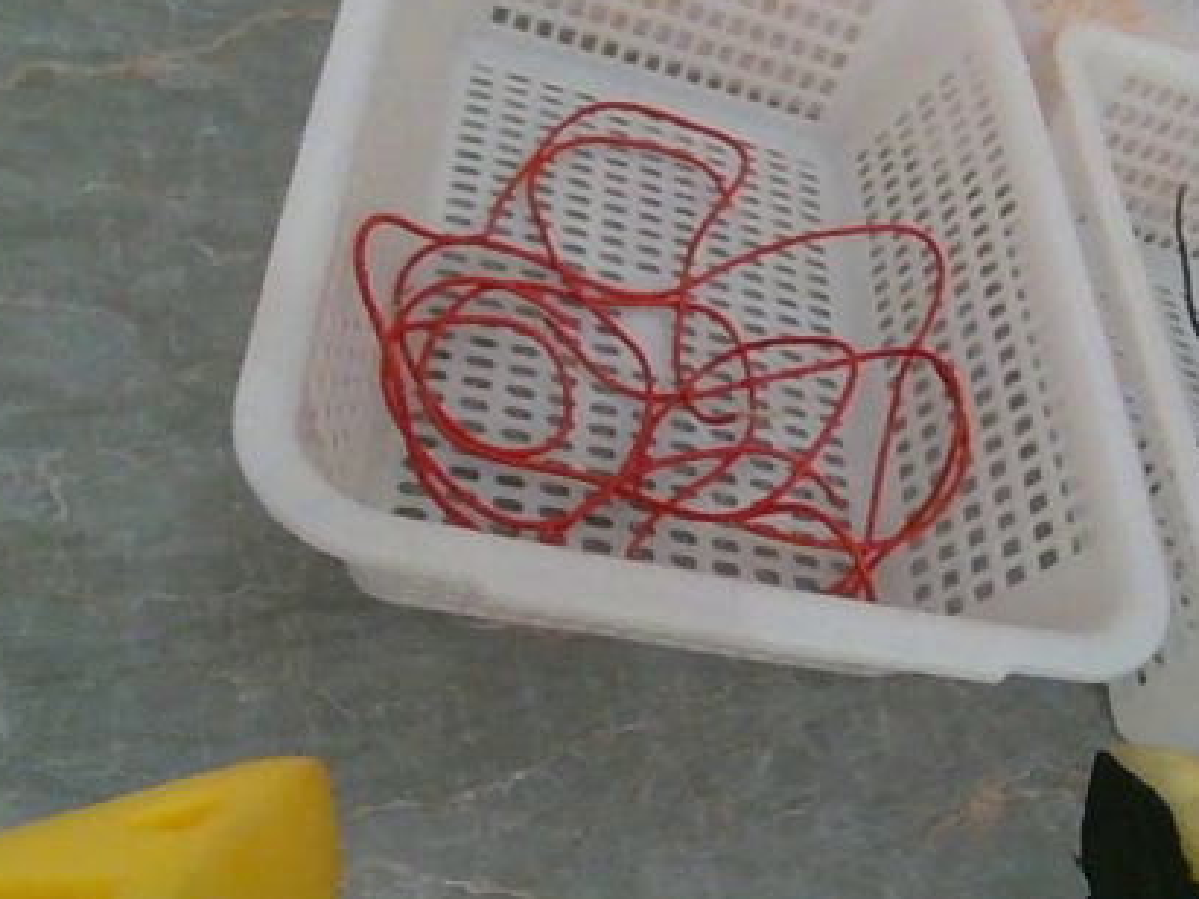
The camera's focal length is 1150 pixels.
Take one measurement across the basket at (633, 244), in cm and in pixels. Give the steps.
Real span ≈ 26.5 cm
Edge pixels: (299, 158), (1113, 368)
Span in pixels = √((1113 − 299)² + (368 − 158)²) = 841 px
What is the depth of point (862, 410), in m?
0.470
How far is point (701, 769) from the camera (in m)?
0.366
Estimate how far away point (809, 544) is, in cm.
41.1
